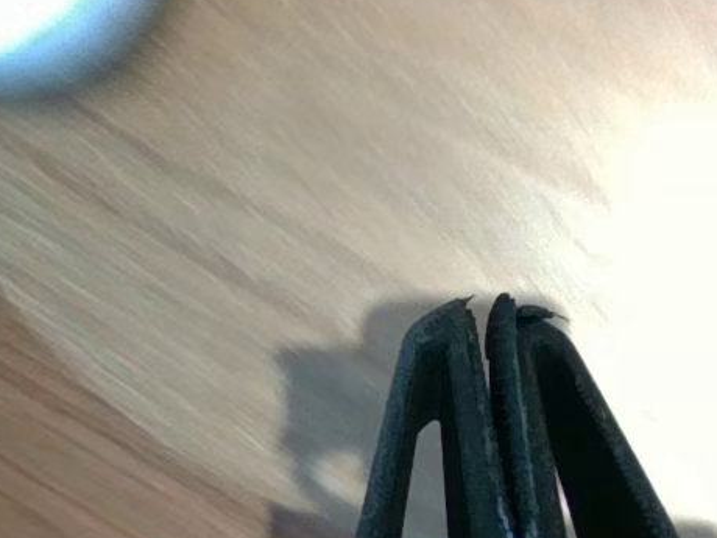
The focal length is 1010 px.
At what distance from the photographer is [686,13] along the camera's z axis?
0.226 metres

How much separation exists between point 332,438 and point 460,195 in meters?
0.065

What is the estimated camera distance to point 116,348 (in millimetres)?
250

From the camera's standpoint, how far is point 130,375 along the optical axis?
0.249m

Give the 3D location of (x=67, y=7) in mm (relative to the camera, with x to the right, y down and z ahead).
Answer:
(-59, -52, 210)

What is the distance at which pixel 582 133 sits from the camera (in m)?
0.231

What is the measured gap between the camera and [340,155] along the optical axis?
0.242m

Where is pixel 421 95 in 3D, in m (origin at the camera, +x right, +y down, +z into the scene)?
(0.015, -0.040, 0.239)

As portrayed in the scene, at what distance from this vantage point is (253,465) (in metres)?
0.242

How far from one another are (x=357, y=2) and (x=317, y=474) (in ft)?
0.367

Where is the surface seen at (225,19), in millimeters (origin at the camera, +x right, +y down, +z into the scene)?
(-32, -59, 248)

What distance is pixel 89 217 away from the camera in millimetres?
251

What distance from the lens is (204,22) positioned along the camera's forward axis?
24.8 centimetres

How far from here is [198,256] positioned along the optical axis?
0.811ft

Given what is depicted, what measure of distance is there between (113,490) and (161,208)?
0.480 ft

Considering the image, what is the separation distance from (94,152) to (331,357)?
0.077 metres
